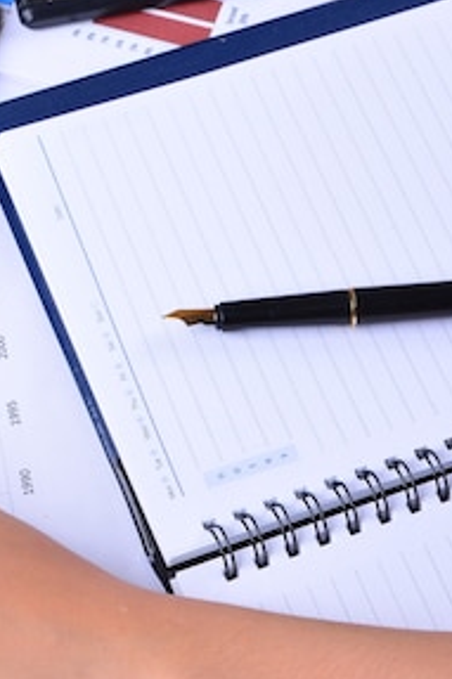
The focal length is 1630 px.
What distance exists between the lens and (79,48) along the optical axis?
74 cm

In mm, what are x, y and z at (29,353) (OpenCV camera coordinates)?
(-81, 6, 669)

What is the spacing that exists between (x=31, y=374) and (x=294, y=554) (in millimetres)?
130

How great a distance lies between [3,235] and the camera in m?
0.69

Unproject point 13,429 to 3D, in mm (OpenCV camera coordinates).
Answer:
(-85, 36, 655)

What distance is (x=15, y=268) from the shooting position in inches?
27.0

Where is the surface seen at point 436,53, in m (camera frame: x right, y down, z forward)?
(0.09, -0.13, 0.73)

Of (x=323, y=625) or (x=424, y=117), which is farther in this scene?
(x=424, y=117)

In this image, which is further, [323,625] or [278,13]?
[278,13]

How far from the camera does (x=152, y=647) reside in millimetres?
590

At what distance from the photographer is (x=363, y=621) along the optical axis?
2.03 ft

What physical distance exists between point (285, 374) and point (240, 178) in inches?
3.7

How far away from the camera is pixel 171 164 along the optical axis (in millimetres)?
701

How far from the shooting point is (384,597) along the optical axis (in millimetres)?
624

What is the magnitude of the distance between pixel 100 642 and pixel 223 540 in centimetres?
7

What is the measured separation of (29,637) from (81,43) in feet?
0.94

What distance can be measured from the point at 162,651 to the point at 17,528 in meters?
0.07

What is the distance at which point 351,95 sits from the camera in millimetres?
721

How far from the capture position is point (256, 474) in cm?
64

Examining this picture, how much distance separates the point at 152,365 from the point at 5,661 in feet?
0.46
